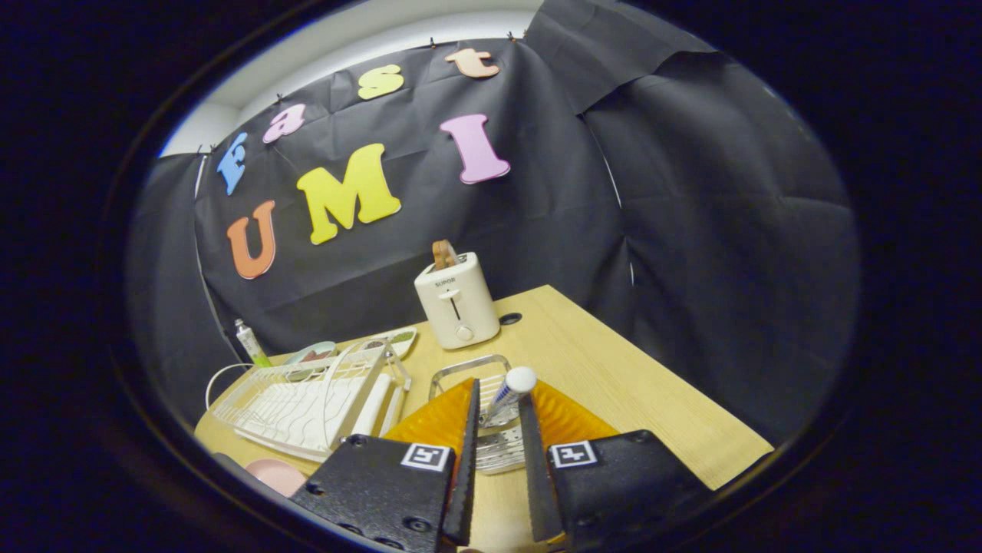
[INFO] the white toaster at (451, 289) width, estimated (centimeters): 12
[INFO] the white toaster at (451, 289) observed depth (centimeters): 41
